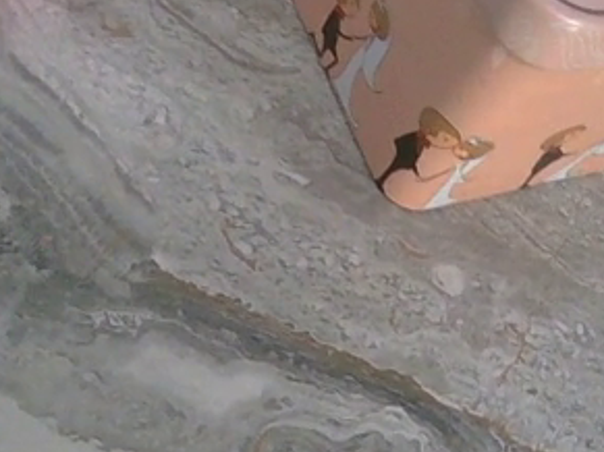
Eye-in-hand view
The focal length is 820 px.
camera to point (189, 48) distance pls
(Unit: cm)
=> 24.5
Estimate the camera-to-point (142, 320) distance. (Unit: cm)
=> 20.0
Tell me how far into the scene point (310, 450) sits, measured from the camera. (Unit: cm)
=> 19.9
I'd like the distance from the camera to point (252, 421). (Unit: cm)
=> 19.7
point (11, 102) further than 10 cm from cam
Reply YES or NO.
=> YES
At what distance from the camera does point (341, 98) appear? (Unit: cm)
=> 25.2
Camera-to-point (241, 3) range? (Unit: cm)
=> 26.1
